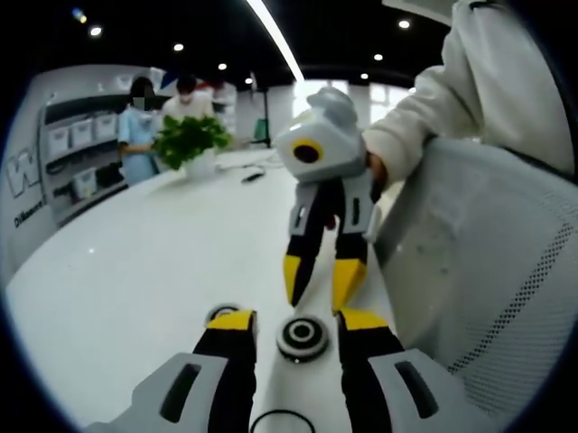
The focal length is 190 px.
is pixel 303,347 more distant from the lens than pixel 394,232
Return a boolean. false
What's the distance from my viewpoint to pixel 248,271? 23 cm
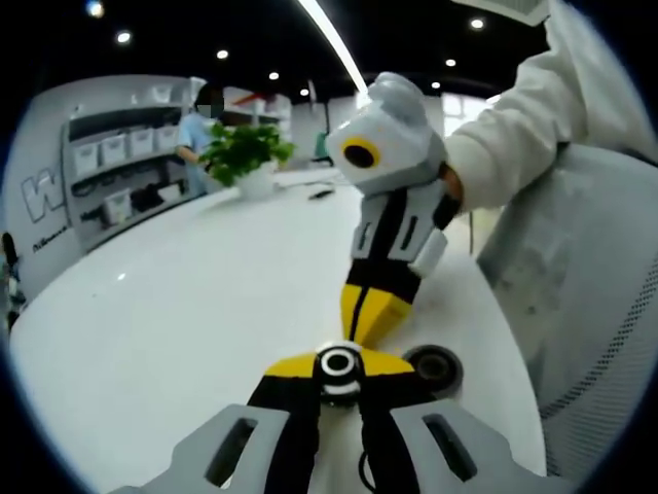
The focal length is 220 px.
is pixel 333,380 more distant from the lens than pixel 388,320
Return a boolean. false
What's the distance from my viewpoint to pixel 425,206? 14 cm
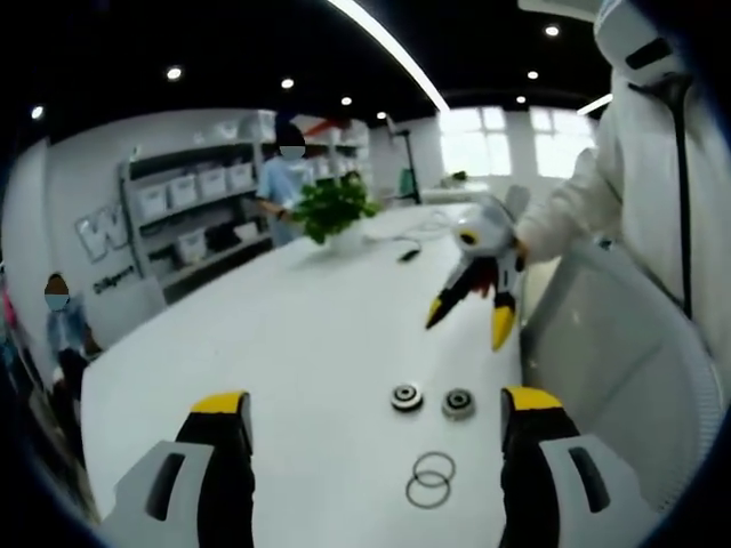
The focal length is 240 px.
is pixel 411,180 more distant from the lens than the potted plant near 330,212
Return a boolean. true
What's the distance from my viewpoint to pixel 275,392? 34 cm
